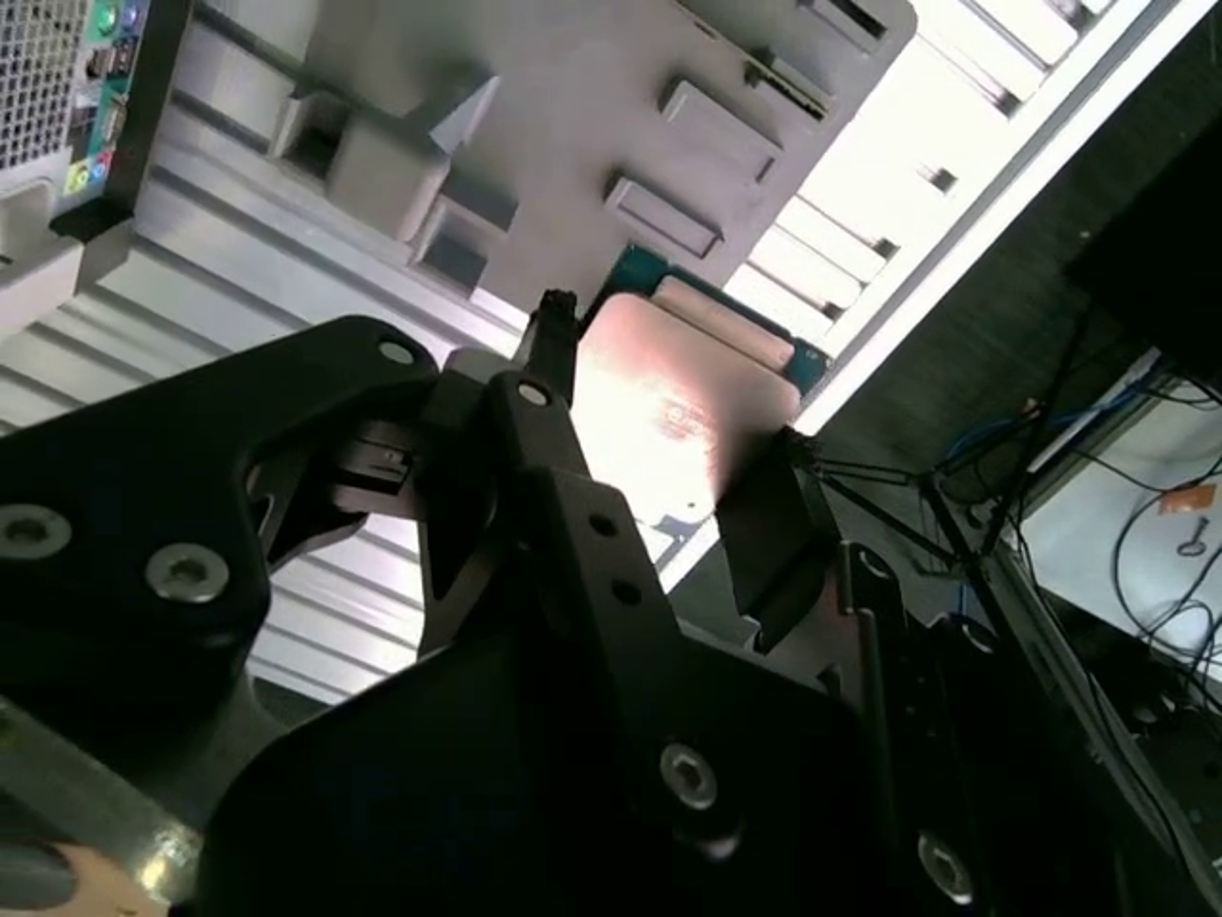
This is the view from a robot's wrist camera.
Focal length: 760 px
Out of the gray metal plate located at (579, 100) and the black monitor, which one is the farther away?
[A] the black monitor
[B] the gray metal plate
[A] the black monitor
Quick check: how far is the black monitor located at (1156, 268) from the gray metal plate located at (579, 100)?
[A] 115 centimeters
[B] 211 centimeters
[A] 115 centimeters
